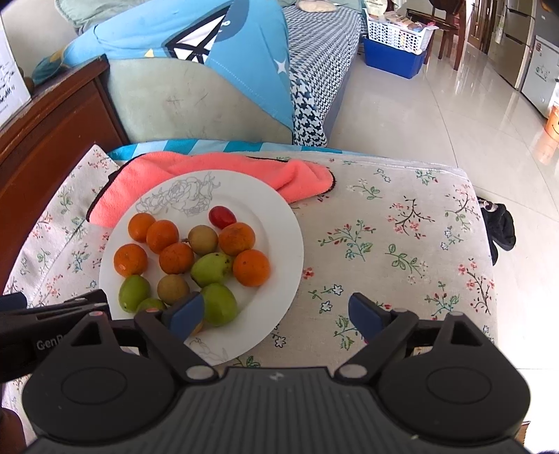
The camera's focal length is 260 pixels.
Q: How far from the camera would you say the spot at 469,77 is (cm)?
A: 144.1cm.
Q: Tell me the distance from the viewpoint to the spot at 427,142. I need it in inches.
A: 33.8in.
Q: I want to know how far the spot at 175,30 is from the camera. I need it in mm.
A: 239mm.
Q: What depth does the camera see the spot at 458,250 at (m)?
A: 0.227m.
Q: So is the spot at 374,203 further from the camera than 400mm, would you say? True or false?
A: False.
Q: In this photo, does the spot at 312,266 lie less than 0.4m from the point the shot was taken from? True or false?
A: True.
